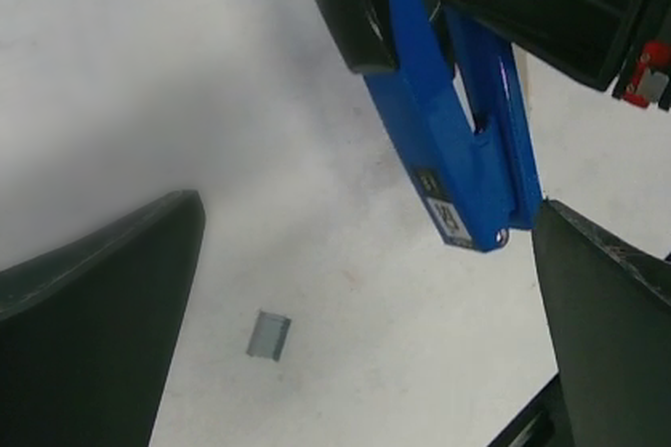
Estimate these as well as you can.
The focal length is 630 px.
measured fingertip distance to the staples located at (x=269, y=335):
14.0 centimeters
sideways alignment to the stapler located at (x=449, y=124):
right: 2.6 centimeters
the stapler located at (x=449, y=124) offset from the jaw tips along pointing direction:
6.3 centimeters
